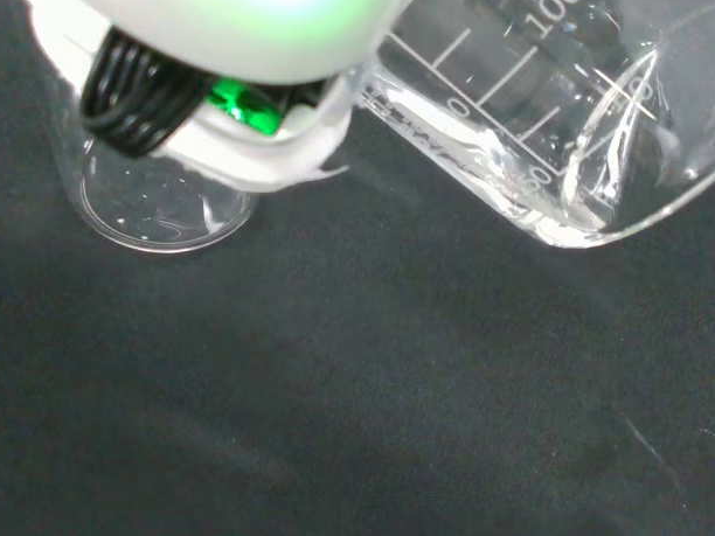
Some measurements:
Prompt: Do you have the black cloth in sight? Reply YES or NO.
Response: YES.

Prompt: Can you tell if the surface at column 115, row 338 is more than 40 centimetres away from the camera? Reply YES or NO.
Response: NO.

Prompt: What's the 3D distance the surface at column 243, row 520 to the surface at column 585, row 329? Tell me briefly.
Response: Best guess: 12.8 centimetres.

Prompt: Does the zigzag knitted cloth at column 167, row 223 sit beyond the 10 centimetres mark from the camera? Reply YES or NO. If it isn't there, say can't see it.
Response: can't see it

